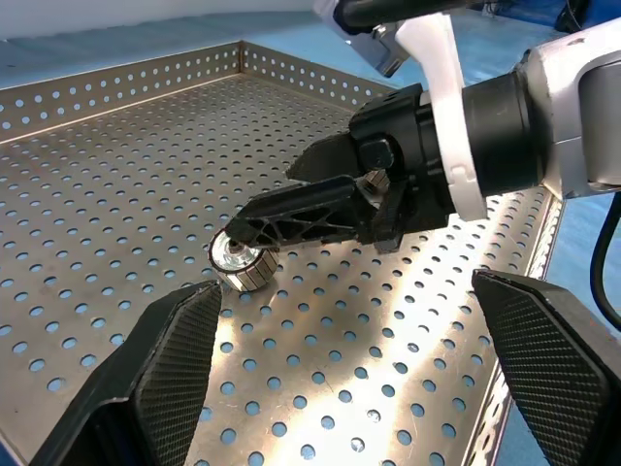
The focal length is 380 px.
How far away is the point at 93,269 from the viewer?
0.210 m

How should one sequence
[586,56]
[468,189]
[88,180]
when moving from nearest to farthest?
1. [586,56]
2. [468,189]
3. [88,180]

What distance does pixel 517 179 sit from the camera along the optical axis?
5.60 inches

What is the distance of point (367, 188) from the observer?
16.6cm

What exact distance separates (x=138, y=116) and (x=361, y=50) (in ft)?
0.849

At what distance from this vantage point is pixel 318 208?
0.500 ft

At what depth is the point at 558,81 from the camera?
0.386 ft

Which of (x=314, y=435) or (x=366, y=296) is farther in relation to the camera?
(x=366, y=296)

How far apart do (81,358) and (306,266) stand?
4.86 inches

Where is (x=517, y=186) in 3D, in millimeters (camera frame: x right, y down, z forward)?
(79, -19, 146)

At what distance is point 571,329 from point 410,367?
0.426 feet

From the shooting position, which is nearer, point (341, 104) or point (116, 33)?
point (341, 104)

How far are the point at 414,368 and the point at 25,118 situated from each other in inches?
13.68

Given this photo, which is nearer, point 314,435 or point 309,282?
point 314,435

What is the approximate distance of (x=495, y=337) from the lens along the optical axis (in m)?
0.096

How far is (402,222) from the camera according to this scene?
14.6 cm

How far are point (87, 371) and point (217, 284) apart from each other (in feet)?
0.357

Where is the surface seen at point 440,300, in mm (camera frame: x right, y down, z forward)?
(76, 38, 224)

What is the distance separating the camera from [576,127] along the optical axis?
4.70 inches

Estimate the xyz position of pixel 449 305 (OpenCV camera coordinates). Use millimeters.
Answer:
(81, 40, 222)

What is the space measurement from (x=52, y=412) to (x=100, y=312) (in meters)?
0.050

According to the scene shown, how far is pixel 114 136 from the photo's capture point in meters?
0.312

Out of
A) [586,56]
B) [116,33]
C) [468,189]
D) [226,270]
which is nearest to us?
[586,56]
